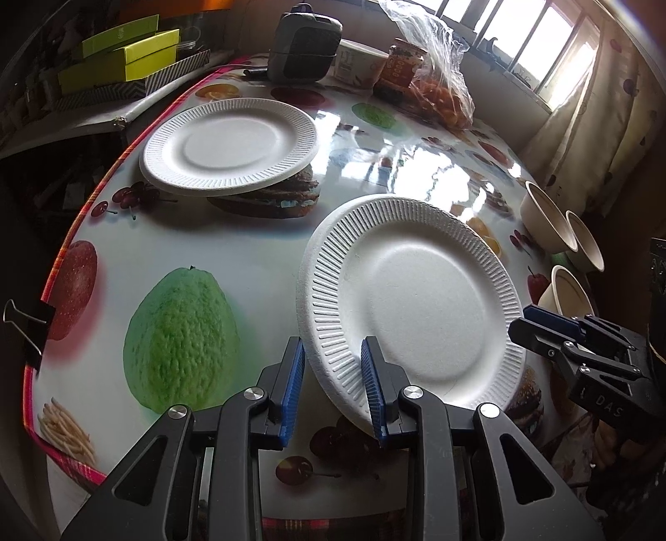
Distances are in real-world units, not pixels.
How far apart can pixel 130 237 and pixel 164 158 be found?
0.085 meters

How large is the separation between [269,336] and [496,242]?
0.862 ft

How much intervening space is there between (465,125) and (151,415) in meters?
0.643

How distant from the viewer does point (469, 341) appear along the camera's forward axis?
6.19 inches

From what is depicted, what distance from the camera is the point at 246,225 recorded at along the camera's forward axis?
0.173 meters

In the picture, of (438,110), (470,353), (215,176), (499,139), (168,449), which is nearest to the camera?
(168,449)

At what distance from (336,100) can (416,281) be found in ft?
1.082

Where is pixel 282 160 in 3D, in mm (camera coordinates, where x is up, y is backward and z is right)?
(101, -198, -42)

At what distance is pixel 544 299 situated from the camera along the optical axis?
198 mm

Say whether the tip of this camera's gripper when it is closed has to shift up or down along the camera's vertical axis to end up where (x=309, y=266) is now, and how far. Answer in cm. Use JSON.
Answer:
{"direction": "up", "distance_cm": 4.2}

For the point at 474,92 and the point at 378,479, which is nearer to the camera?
the point at 378,479

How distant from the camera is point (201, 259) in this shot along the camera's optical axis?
15.1 centimetres

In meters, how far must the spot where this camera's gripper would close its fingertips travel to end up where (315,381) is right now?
0.024

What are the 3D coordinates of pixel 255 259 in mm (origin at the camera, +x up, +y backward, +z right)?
(13, -162, -50)

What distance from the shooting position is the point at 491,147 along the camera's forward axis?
0.461 meters

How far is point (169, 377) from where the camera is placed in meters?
0.112

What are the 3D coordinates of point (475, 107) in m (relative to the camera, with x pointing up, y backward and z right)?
(0.533, -0.565, 0.450)

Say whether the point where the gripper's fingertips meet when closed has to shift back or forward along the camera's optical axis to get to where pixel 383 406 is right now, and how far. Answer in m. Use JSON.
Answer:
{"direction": "back", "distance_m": 0.056}

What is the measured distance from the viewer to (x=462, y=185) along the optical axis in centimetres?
29.1

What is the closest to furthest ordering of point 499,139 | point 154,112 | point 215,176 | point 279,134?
1. point 215,176
2. point 279,134
3. point 154,112
4. point 499,139

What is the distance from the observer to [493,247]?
24.1cm

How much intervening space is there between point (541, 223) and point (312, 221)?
0.987 ft

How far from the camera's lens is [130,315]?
0.394ft

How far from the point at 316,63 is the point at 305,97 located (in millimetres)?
85

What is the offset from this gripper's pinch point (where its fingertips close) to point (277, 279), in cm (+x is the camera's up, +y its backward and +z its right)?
(3.4, -2.9, -3.3)

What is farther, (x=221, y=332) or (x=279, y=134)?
(x=279, y=134)
